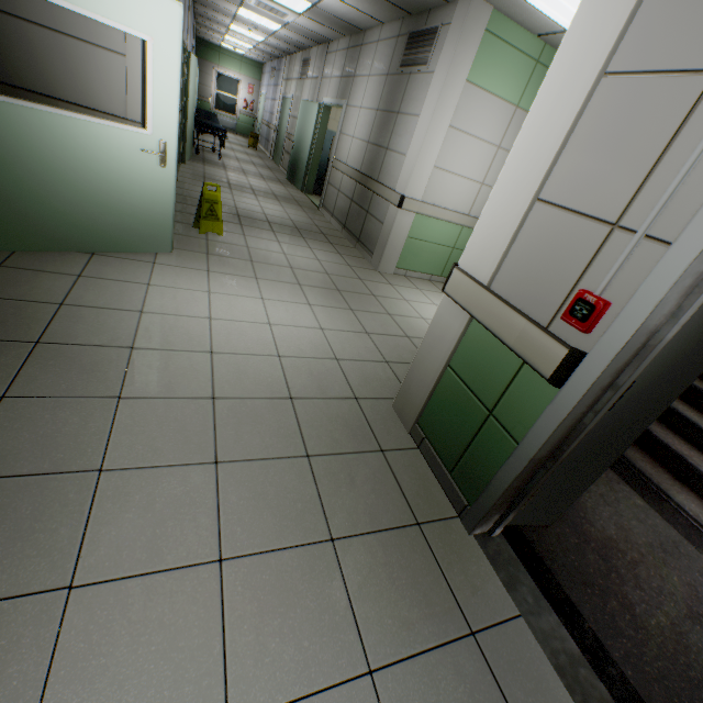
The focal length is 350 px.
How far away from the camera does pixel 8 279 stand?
2.59 metres

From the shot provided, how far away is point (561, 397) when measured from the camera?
4.92 feet

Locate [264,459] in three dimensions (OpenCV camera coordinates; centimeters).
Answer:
(-48, 60, 194)

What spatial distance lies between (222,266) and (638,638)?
4.30m

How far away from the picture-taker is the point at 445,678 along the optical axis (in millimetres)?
1348

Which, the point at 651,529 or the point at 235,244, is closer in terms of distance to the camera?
the point at 651,529

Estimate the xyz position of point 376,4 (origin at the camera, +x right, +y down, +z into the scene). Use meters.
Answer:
(0.36, -5.06, 5.13)

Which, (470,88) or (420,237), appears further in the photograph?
(420,237)

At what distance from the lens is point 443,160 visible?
4.88m

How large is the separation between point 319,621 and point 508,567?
105 centimetres

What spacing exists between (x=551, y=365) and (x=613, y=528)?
159 centimetres

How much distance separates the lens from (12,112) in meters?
2.46

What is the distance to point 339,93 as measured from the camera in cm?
750

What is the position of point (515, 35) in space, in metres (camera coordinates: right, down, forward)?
(2.00, -3.85, 4.29)

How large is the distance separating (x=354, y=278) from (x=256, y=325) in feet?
7.13

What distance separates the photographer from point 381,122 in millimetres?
5719

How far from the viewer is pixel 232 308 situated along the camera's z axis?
322 centimetres

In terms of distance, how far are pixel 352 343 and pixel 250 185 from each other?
670 cm

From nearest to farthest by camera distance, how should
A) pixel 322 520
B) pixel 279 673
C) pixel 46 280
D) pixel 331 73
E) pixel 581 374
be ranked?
pixel 279 673, pixel 581 374, pixel 322 520, pixel 46 280, pixel 331 73

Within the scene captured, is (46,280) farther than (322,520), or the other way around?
(46,280)

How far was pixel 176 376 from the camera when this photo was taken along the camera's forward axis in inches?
89.5

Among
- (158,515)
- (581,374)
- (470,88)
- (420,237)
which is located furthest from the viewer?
(420,237)

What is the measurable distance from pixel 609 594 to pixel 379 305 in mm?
3252
